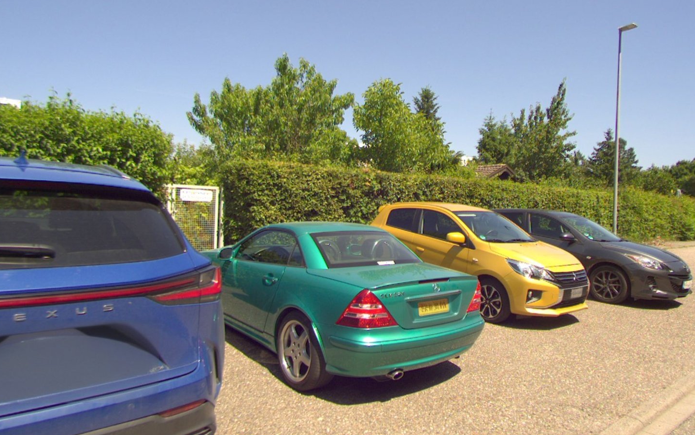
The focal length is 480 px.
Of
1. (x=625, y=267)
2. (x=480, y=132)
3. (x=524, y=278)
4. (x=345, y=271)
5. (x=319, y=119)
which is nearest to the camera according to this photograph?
(x=345, y=271)

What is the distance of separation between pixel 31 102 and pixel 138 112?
1420 mm

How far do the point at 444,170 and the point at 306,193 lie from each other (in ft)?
22.3

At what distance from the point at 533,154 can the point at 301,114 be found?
12.7m

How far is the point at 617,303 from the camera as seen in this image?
7846mm

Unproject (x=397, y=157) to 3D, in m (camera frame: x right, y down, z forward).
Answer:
(1.36, -1.57, 12.99)

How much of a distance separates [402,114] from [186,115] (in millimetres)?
6043

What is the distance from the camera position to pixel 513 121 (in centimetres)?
2219

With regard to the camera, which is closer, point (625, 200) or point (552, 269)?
point (552, 269)

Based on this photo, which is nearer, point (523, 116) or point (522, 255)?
point (522, 255)

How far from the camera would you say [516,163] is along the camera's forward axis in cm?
2277

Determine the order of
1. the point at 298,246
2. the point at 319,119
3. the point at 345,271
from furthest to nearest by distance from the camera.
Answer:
the point at 319,119, the point at 298,246, the point at 345,271

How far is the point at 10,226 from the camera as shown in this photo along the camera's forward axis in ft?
6.23

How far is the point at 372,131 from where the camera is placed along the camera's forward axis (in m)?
14.4

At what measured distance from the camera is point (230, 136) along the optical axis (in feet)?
45.2

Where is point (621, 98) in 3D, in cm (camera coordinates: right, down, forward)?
(1069, -444, 1853)

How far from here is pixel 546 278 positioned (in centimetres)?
605

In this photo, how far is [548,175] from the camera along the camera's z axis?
21189 mm

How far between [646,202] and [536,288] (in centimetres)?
2068

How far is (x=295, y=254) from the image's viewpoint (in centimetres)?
422

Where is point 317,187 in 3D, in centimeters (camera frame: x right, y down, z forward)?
(-64, -62, 1032)

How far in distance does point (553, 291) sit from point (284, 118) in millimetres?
7100

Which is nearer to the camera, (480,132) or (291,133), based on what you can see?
(291,133)
